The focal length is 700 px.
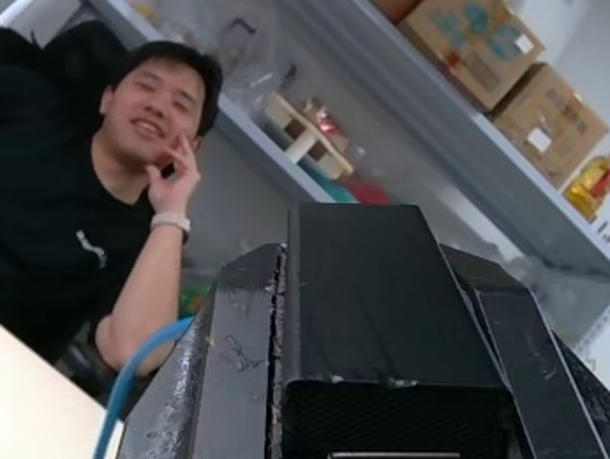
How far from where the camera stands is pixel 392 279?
73 mm

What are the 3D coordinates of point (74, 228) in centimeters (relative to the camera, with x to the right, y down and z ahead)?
(-34.4, -0.1, 103.6)

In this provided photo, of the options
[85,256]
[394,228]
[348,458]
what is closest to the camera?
[348,458]

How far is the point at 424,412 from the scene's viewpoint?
0.199 feet

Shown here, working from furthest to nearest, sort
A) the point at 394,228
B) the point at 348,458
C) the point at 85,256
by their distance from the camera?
1. the point at 85,256
2. the point at 394,228
3. the point at 348,458

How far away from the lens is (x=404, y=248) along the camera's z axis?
78 mm

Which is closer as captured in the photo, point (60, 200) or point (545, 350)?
point (545, 350)

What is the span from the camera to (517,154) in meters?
1.548

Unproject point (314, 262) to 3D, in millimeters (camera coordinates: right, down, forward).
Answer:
(1, 3, 74)

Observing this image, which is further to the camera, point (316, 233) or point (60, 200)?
point (60, 200)

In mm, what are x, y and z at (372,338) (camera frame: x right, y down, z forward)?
(6, 10, 65)

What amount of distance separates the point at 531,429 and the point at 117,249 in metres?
1.059

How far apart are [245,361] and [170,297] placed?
1.005 metres

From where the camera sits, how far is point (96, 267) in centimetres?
104.7

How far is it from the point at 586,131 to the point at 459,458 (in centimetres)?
165.5

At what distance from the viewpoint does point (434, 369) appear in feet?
0.203

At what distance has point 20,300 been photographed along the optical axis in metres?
0.975

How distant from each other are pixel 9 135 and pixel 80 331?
0.317m

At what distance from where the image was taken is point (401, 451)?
62 millimetres

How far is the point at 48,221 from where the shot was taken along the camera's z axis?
3.317ft

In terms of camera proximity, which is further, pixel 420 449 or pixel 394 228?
pixel 394 228

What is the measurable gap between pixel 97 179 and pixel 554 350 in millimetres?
1104
